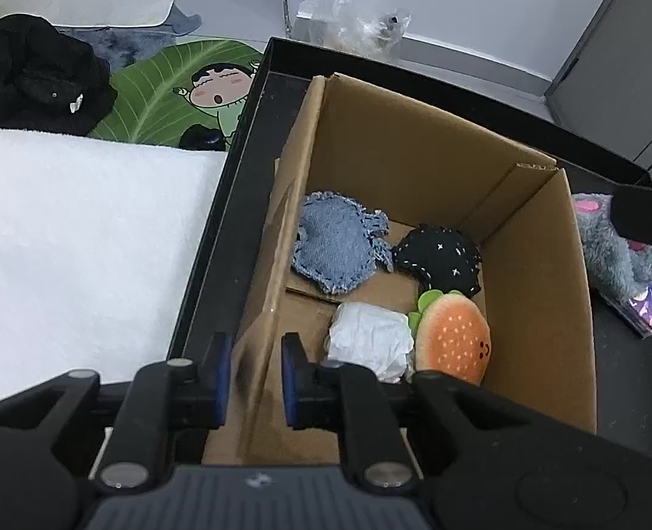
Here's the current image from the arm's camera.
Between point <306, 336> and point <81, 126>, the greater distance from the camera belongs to point <81, 126>.
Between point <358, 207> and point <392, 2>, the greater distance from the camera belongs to point <392, 2>.
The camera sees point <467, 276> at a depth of 0.267 m.
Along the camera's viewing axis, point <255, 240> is 0.265 m out.
